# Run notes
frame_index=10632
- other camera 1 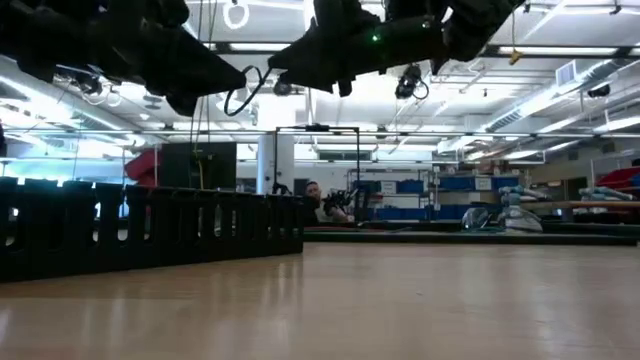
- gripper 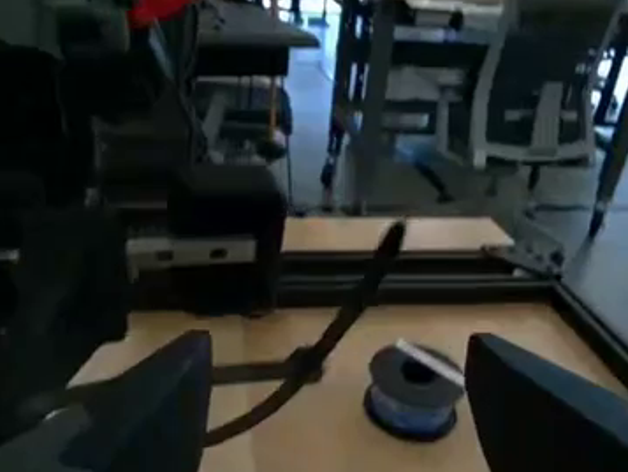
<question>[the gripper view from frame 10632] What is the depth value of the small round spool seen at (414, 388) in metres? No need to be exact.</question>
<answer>0.4 metres.</answer>
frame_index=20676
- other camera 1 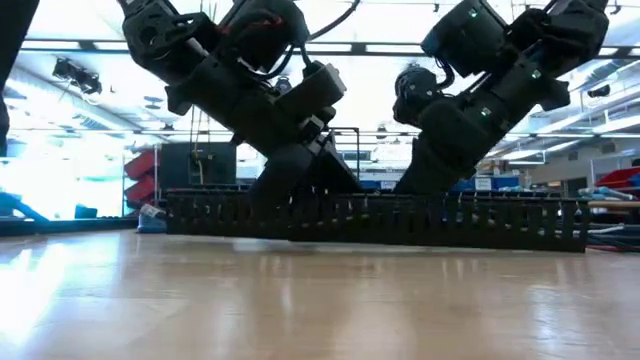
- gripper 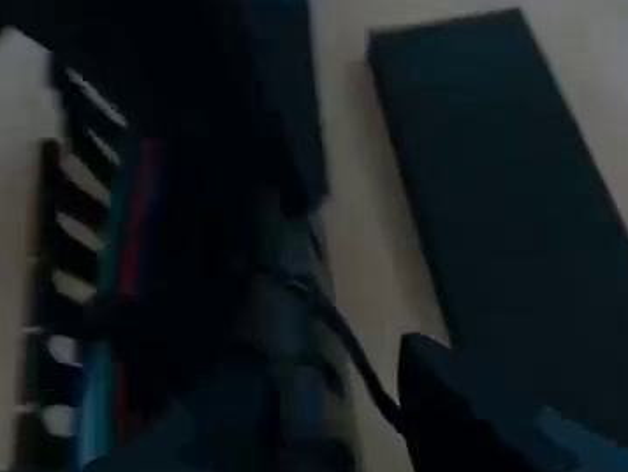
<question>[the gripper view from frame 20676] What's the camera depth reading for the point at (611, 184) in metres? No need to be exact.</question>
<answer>0.2 metres.</answer>
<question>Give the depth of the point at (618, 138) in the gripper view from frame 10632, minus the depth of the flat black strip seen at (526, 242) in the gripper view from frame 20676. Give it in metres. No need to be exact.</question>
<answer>2.6 metres.</answer>
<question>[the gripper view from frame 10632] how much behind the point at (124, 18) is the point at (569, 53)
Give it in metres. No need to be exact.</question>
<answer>2.0 metres.</answer>
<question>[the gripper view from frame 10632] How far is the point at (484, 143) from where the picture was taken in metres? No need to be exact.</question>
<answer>2.2 metres.</answer>
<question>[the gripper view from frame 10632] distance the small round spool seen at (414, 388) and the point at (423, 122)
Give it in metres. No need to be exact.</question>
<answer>2.9 metres.</answer>
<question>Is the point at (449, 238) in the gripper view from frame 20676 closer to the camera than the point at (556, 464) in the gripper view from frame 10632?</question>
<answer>No.</answer>
